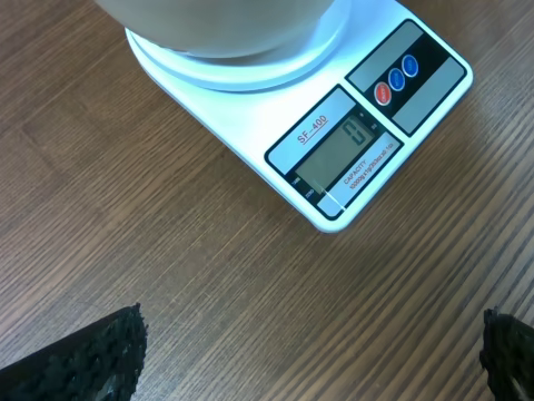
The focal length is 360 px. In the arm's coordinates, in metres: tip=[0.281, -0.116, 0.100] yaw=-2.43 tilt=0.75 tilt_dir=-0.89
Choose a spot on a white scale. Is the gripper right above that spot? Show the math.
White scale: at (324, 107)
Going straight down, the gripper lands at: (311, 319)
Offset right in the image: about 0.004 m
Offset up in the image: about 0.122 m
Image right, in the arm's axes = (cos(yaw), sin(yaw)) = (cos(-2.43), sin(-2.43)) = (-0.757, -0.653)
Image up, in the arm's axes = (-sin(yaw), cos(yaw)) = (0.653, -0.757)
Move = offset right * image right + offset up * image up = 0.004 * (-0.757, -0.653) + 0.122 * (0.653, -0.757) = (0.077, -0.095) m
Goal = tip + move = (0.281, -0.116) + (0.077, -0.095) = (0.358, -0.211) m
Length of the move = sqrt(0.077^2 + (-0.095)^2) = 0.122 m
Lined up (within 0.02 m)? 0.122 >= 0.02, so no
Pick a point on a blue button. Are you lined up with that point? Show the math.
Blue button: at (411, 66)
Going straight down, the gripper lands at: (311, 319)
Offset right in the image: about 0.061 m
Offset up in the image: about 0.157 m
Image right, in the arm's axes = (cos(yaw), sin(yaw)) = (cos(-2.43), sin(-2.43)) = (-0.757, -0.653)
Image up, in the arm's axes = (-sin(yaw), cos(yaw)) = (0.653, -0.757)
Move = offset right * image right + offset up * image up = 0.061 * (-0.757, -0.653) + 0.157 * (0.653, -0.757) = (0.056, -0.159) m
Goal = tip + move = (0.281, -0.116) + (0.056, -0.159) = (0.337, -0.275) m
Length of the move = sqrt(0.056^2 + (-0.159)^2) = 0.169 m
Lined up (within 0.02 m)? 0.169 >= 0.02, so no
